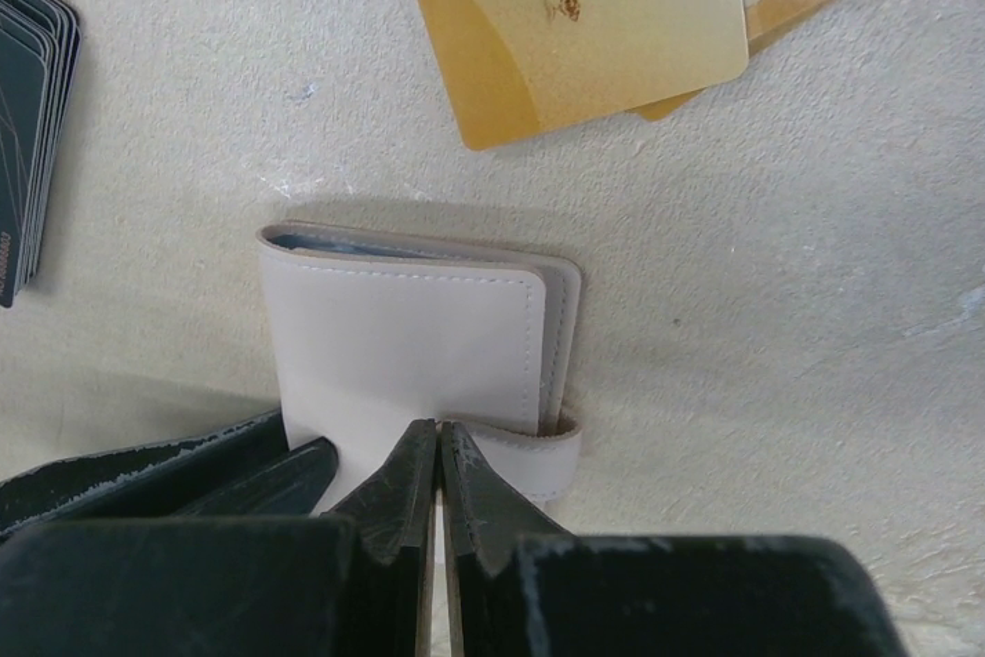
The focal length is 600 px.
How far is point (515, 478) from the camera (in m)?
0.159
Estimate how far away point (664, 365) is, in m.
0.149
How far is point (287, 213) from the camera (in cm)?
15.4
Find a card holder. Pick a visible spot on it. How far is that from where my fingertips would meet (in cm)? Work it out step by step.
Where the fingertips would meet: at (440, 440), depth ≈ 14.8 cm
Card holder: at (422, 325), depth ≈ 14.5 cm
Forward = object depth - fingertip depth = 14.5 - 14.8 = -0.3 cm
Right of the fingertips ≈ -0.4 cm
Down from the fingertips ≈ -2.8 cm
Total distance = sqrt(forward^2 + right^2 + down^2) = sqrt((-0.3)^2 + (-0.4)^2 + (-2.8)^2) = 2.8 cm
